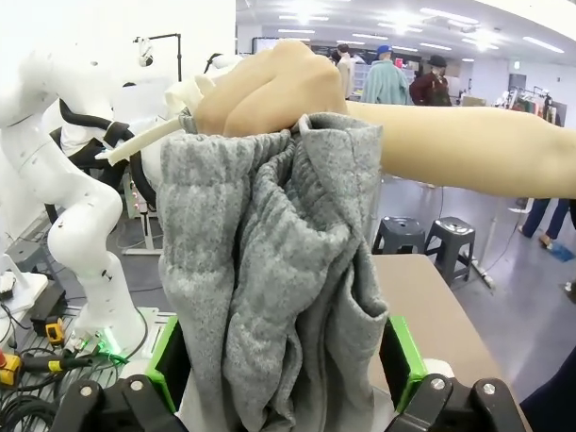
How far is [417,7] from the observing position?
4367 millimetres

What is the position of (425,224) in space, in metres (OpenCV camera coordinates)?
(1.340, 0.072, 3.149)

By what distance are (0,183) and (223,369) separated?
3.169 metres

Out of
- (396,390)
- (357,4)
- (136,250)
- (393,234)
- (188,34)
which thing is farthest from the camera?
(357,4)

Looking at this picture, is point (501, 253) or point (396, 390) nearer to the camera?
point (396, 390)

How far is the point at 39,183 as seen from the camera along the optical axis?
0.578 m

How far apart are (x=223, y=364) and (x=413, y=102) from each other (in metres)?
4.153

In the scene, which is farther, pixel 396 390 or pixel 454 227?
pixel 454 227

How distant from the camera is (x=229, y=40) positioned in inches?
139.01

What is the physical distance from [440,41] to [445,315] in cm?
662.1

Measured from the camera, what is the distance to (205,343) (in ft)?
0.346

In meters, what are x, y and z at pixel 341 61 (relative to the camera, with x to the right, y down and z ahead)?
(0.783, -2.264, 4.632)

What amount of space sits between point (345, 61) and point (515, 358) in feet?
14.252

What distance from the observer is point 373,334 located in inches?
4.19

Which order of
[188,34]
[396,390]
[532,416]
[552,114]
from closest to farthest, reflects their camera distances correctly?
[396,390]
[532,416]
[188,34]
[552,114]

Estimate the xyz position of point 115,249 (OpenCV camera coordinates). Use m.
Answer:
(-1.396, 0.262, 2.518)

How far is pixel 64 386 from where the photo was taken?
1.995 feet

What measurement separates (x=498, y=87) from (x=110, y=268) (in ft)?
24.522

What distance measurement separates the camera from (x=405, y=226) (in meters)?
2.150

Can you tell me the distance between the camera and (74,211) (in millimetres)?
599

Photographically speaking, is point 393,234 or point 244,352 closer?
point 244,352

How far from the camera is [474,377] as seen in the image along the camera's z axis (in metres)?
0.525

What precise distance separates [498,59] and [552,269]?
17.432 ft
